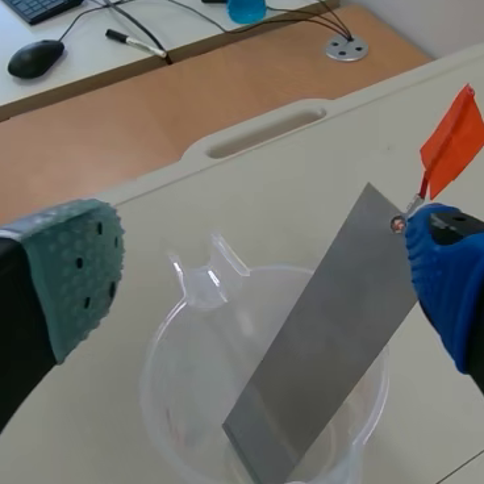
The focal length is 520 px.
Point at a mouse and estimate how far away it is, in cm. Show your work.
Pixel: (34, 58)
Edge pixels: (9, 72), (63, 45)
Span in the image = sqrt((63 - 9)^2 + (72 - 45)^2) = 60 px
Actual span: about 9.6 cm
Distance = focal length * actual span / span in the image = 520 * 9.6 / 60 = 83.2 cm
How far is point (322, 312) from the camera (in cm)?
21.3
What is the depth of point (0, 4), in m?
0.986
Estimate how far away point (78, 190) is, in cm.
67.3
